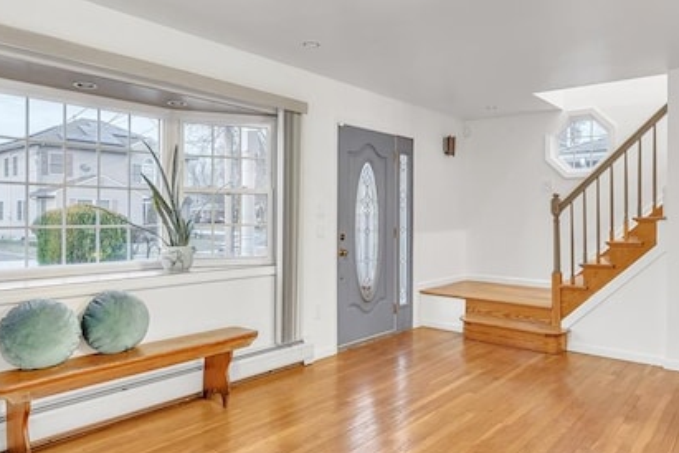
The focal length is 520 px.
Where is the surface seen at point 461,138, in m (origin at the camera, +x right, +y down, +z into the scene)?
(1.53, -1.10, 6.38)

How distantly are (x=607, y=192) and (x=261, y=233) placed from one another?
12.0 ft

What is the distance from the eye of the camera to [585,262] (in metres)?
4.79

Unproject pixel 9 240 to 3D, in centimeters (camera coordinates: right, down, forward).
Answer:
(-199, 8, 329)

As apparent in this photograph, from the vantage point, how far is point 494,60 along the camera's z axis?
12.9 ft

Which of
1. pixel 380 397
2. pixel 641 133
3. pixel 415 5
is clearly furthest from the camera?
pixel 641 133

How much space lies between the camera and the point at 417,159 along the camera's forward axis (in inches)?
222

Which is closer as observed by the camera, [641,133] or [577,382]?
[577,382]

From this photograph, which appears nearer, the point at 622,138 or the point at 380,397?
the point at 380,397

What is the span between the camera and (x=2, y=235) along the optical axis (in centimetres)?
326

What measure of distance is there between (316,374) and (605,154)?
3.86 meters

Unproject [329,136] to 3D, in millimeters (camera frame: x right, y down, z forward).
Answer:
(-78, -795, 4589)

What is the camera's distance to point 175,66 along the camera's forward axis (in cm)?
346

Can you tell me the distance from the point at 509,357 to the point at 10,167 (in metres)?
3.99

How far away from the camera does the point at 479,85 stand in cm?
469

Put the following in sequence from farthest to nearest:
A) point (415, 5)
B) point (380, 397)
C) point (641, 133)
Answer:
point (641, 133), point (380, 397), point (415, 5)

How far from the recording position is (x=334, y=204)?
15.3 feet

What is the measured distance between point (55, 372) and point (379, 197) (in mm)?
3254

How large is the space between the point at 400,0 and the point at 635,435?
9.21 feet

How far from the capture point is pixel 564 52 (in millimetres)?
3645

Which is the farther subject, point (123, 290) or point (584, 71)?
point (584, 71)

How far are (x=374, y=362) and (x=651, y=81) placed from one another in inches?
157

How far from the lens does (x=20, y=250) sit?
3339 millimetres
